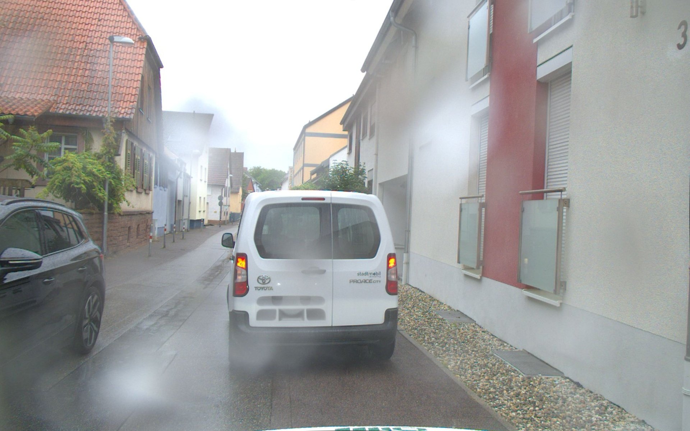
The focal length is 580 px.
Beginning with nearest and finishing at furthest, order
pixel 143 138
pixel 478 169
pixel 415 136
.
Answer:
1. pixel 478 169
2. pixel 415 136
3. pixel 143 138

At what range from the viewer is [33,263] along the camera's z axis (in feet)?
16.0

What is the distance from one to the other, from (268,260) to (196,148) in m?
48.9

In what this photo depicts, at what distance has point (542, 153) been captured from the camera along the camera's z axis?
271 inches

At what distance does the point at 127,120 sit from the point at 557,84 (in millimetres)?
15165

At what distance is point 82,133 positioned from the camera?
1857cm

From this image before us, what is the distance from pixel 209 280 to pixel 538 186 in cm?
392

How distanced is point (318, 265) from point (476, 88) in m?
4.88

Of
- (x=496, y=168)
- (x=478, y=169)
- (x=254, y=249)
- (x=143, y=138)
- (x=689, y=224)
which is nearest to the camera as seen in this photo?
(x=689, y=224)

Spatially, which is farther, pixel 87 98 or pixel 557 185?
pixel 87 98

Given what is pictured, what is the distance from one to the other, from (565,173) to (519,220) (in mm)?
1066

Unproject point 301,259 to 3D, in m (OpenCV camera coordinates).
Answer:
(-0.48, 0.44, 5.70)

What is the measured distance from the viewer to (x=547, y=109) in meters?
6.88

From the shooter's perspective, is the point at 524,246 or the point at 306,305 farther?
the point at 524,246

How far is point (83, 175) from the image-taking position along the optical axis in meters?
16.1

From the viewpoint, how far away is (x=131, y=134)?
20.7 m

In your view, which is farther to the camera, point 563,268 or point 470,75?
point 470,75

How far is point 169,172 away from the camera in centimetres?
3748

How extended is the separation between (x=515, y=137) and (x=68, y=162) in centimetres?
1288

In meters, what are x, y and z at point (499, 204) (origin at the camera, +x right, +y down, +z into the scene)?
(2.07, -0.10, 8.05)

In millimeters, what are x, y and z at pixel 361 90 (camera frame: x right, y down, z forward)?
(434, -4541, 22740)

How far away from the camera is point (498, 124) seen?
325 inches

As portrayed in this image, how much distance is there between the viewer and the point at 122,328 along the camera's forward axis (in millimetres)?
7933
